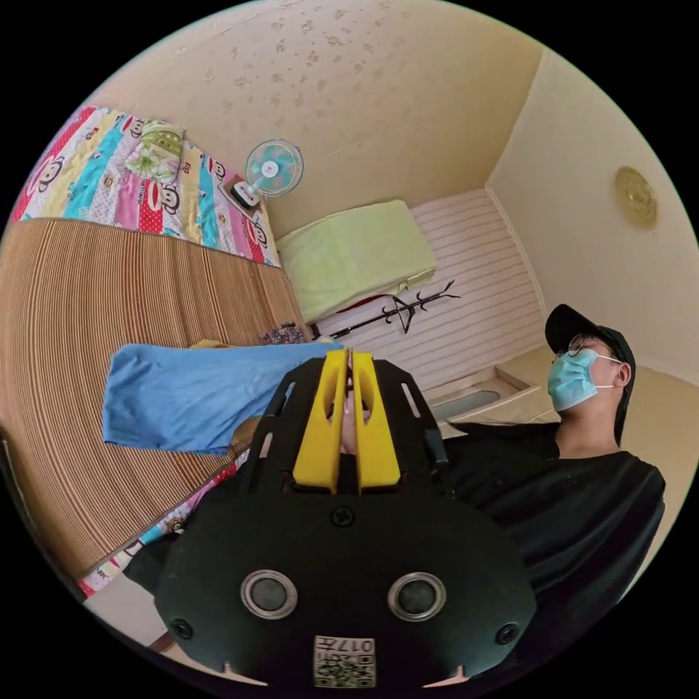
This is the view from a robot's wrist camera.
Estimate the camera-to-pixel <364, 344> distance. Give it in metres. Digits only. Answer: 2.76
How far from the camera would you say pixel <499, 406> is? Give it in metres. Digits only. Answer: 1.57
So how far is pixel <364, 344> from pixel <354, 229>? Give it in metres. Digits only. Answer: 1.46
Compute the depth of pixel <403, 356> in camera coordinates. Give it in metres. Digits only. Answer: 2.72
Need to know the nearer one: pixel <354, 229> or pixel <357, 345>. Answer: pixel <354, 229>
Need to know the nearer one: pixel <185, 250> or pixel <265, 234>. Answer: pixel <185, 250>
